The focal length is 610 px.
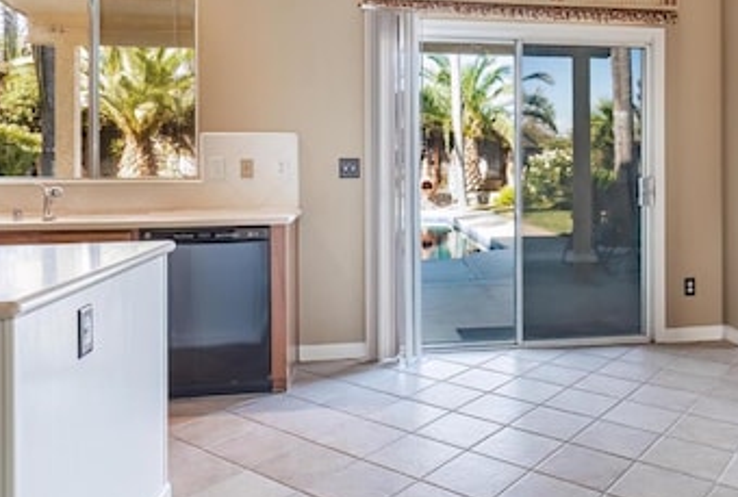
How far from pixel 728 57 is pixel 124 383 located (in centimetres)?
397

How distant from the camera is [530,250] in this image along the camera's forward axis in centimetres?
402

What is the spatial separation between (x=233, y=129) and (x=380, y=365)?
1699 mm

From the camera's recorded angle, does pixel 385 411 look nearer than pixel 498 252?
Yes

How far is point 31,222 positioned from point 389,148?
189cm

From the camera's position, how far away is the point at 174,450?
2898mm

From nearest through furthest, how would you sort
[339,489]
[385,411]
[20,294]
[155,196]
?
[20,294], [339,489], [385,411], [155,196]

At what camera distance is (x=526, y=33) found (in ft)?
12.1

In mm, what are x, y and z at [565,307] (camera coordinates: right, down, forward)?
(1364, 393, 4130)

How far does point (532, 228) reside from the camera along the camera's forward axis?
3.98 meters

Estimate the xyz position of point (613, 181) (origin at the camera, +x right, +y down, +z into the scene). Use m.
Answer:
(1.68, -0.46, 3.96)

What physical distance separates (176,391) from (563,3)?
10.5 ft

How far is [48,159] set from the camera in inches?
156

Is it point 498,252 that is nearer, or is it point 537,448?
point 537,448

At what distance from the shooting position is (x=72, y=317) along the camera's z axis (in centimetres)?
166

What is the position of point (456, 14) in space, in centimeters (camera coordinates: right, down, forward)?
(55, -147, 361)

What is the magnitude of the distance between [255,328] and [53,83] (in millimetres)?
2034

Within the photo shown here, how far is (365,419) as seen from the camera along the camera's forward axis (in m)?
3.08

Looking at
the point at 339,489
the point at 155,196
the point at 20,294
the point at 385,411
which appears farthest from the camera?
the point at 155,196

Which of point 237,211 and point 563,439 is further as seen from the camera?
point 237,211

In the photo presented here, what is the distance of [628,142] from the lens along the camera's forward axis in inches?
154

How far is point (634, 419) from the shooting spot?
2.90 meters

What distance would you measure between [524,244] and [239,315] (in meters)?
1.84
